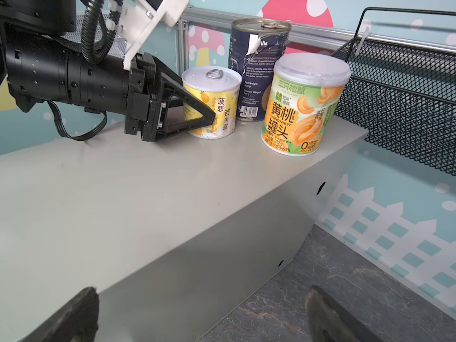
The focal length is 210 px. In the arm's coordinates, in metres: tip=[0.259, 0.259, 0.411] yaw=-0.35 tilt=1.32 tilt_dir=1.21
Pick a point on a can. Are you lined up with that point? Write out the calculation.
Can: pixel (311, 76)
Going straight down, the gripper lands at: (196, 339)
Gap right in the picture ≈ 0.107 m
Gap up in the picture ≈ 0.177 m
Picture right, in the arm's axes = (cos(yaw), sin(yaw)) = (cos(-0.35), sin(-0.35)) = (0.939, -0.343)
Picture up, in the arm's axes = (-sin(yaw), cos(yaw)) = (0.343, 0.939)
Move = gap right × picture right + gap up × picture up = 0.107 × (0.939, -0.343) + 0.177 × (0.343, 0.939) = (0.161, 0.130) m
Goal = tip + move = (0.259, 0.259) + (0.161, 0.130) = (0.420, 0.389) m
Distance to move = √(0.161² + 0.130²) = 0.207 m
Lined up (within 0.02 m)? 0.207 ≥ 0.02, so no
